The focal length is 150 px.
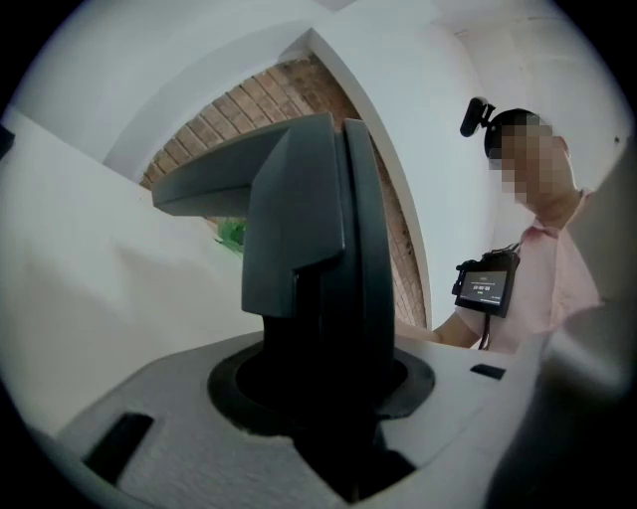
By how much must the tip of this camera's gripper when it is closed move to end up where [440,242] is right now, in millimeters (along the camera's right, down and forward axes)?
(789, -135, 717)

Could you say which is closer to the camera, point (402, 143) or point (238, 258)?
point (238, 258)

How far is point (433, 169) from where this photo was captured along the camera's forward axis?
22.37 inches

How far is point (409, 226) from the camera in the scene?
2.537ft

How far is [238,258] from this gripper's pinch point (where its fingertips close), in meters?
0.35

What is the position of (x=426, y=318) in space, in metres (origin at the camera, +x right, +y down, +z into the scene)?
(1.405, 0.842, 1.628)

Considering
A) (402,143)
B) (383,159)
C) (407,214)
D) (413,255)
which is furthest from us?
(413,255)

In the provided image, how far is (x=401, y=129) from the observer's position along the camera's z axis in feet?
1.45

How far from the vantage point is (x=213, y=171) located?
0.08 metres

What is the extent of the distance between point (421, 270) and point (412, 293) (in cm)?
33.9

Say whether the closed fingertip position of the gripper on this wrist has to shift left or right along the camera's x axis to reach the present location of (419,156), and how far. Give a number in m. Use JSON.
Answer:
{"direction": "right", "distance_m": 0.432}

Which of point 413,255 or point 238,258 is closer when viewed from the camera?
point 238,258

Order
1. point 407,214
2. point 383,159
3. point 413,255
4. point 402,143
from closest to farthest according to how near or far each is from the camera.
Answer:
point 402,143
point 383,159
point 407,214
point 413,255

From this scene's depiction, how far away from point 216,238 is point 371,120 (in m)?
0.67

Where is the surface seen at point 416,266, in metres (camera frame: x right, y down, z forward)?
(0.775, 0.099, 1.069)

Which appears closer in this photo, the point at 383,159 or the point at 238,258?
the point at 238,258

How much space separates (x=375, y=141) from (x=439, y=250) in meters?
0.81

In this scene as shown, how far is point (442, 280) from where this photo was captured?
1.10m

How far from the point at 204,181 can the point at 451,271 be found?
5.515ft

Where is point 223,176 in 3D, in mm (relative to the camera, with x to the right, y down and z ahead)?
(-61, -50, 80)

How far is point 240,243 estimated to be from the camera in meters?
0.37

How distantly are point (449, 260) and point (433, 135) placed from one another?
3.155 ft

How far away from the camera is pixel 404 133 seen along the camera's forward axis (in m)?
0.45

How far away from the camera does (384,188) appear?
688mm

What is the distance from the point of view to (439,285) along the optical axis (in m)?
1.12

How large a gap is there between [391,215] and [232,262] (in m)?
0.79
